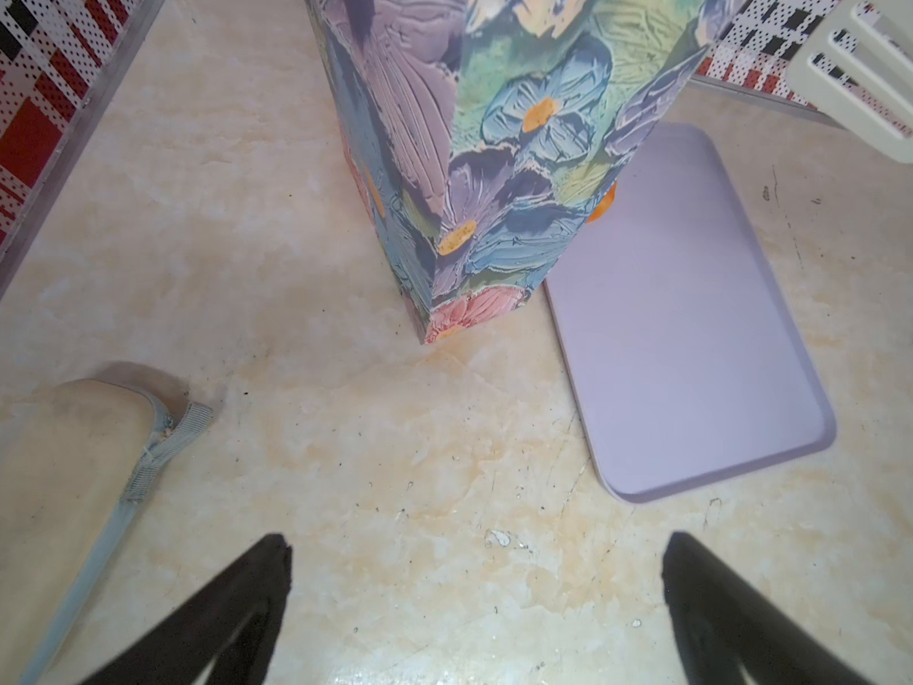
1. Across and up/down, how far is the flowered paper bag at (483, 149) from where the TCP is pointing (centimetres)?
right by 0.6 cm; up by 8.1 cm
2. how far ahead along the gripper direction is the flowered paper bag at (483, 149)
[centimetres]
11.8 cm
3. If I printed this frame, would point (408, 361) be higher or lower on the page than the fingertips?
higher
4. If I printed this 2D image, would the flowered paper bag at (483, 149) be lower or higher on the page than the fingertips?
higher
